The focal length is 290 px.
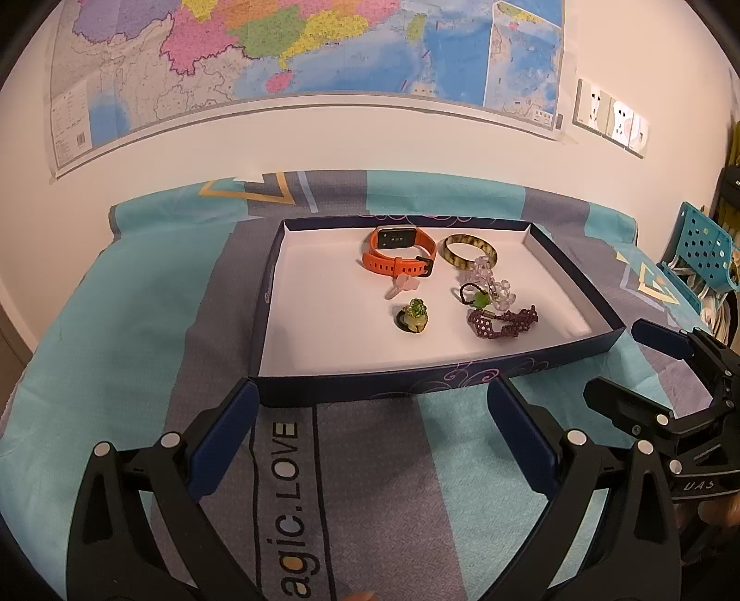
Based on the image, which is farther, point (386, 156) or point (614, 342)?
point (386, 156)

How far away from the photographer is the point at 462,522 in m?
0.11

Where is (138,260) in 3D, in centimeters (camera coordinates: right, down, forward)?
(-29.3, -4.9, 26.6)

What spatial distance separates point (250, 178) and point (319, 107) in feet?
0.44

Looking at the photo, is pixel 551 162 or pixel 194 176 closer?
pixel 194 176

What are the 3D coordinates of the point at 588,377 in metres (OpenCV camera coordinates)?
(0.177, 0.065, 0.176)

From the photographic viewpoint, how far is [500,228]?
31.1 cm

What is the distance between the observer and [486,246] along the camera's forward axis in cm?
29.7

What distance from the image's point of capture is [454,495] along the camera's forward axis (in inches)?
4.78

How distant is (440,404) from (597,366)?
0.506ft

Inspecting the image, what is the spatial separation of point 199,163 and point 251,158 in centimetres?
8.4

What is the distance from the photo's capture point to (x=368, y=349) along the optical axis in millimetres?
194

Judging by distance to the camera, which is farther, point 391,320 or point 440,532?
point 391,320

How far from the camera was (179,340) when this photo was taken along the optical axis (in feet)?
0.61

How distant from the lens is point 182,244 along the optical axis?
0.29m

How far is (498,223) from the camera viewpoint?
30.6cm

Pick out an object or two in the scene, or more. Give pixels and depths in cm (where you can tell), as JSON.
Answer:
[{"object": "dark red beaded bracelet", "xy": [502, 321]}, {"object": "map", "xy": [300, 46]}, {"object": "orange watch", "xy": [397, 254]}, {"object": "mottled bangle", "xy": [468, 251]}, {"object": "shallow dark-blue box tray", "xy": [416, 377], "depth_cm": 15.3}, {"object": "clear bead bracelet", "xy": [490, 282]}]

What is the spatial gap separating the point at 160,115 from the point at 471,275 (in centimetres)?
46.3
